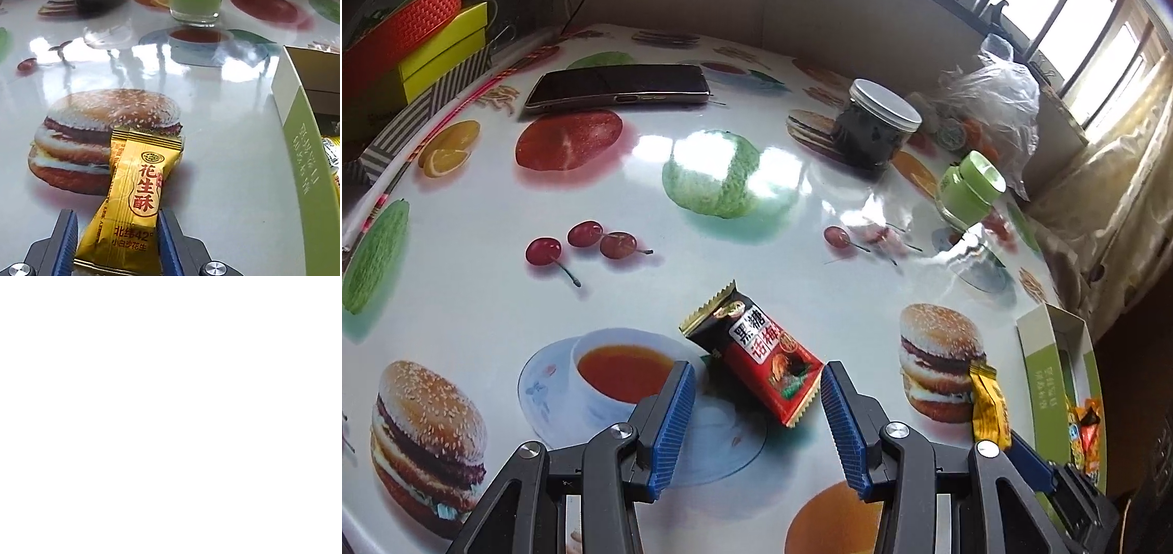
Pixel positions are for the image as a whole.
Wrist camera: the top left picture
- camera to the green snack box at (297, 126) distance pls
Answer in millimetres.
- 144 millimetres or so.
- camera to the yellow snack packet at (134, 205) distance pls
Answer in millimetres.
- 114 millimetres or so.
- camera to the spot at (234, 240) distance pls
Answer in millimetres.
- 127 millimetres or so.
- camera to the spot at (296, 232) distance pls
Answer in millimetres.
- 128 millimetres or so.
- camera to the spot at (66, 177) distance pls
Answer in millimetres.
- 146 millimetres or so.
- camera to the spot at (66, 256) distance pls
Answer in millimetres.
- 85 millimetres or so.
